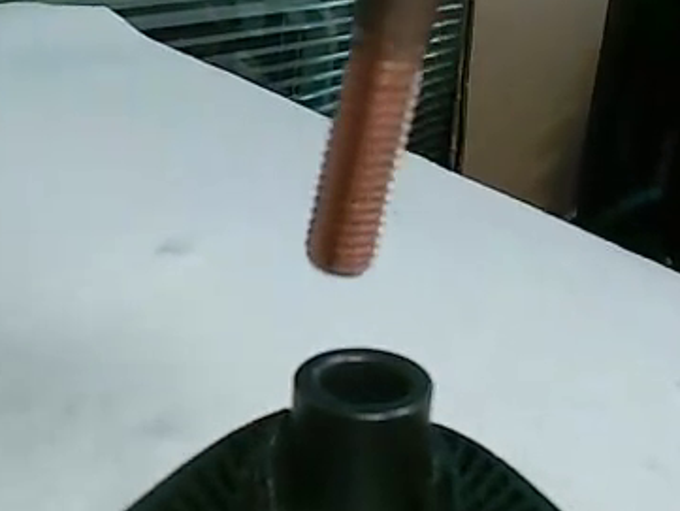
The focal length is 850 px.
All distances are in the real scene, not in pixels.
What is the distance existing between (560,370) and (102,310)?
0.178 metres

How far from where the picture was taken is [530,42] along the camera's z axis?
0.875 m

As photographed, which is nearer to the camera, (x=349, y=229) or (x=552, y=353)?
(x=349, y=229)

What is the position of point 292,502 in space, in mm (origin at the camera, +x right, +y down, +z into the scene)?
(-7, 37, 126)

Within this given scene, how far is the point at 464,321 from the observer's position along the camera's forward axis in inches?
13.67

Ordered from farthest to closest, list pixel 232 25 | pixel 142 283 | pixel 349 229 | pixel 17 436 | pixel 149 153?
pixel 232 25, pixel 149 153, pixel 142 283, pixel 17 436, pixel 349 229

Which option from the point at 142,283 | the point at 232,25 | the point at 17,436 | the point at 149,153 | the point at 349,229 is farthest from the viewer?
the point at 232,25

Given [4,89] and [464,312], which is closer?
[464,312]

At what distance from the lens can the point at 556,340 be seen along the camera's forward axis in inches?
13.47

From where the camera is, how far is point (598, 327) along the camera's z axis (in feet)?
1.156

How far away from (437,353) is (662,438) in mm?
86

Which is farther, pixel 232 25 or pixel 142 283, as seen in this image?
pixel 232 25

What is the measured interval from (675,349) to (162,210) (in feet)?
0.758

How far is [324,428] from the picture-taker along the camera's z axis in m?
0.121

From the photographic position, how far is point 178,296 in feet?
1.119

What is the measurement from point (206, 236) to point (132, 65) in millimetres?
192

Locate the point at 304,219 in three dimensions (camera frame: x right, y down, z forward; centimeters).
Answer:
(-1.7, -1.7, 40.0)

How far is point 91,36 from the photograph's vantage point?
1.827 ft

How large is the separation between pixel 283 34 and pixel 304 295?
0.445m

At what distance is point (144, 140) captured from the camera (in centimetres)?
44.6

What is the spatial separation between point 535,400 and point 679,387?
61 millimetres

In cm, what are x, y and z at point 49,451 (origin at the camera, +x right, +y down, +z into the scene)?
(-9.1, 6.2, 26.9)

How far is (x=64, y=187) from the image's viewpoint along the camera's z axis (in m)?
0.399
